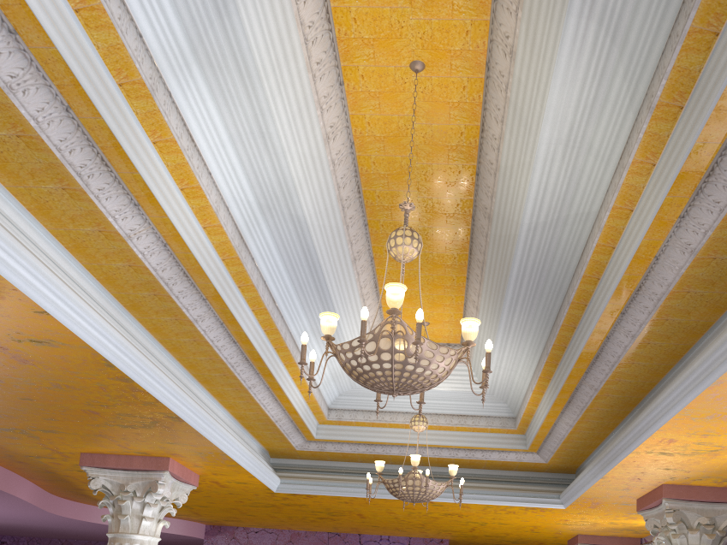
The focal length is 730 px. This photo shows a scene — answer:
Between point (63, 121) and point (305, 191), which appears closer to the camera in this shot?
point (63, 121)

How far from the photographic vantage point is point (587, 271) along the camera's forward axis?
17.4ft

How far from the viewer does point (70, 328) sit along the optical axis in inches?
184

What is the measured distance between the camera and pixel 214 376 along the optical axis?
710 centimetres

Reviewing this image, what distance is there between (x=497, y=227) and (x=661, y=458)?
104 inches

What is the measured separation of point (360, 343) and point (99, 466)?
5.49m

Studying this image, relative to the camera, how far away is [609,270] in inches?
202

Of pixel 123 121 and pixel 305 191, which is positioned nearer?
pixel 123 121

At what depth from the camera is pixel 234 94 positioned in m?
4.57

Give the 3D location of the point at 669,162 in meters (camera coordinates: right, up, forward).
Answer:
(1.55, 0.53, 3.97)

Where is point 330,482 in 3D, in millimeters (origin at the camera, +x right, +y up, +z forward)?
(-462, -2808, 9741)

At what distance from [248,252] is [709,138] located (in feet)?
10.9

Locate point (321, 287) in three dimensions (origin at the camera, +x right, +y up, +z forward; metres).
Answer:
(-0.37, -0.14, 6.71)

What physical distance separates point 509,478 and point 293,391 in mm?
3789

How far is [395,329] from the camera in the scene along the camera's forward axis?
385cm

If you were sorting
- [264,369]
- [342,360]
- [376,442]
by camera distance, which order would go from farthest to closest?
[376,442] > [264,369] > [342,360]

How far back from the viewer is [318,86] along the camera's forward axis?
16.3 feet

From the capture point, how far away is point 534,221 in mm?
5455

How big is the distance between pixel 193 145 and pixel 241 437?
193 inches

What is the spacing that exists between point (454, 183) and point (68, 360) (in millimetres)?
3132

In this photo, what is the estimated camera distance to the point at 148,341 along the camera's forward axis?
631cm

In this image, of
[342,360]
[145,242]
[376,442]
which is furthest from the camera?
[376,442]

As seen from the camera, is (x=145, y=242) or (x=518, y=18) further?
(x=145, y=242)
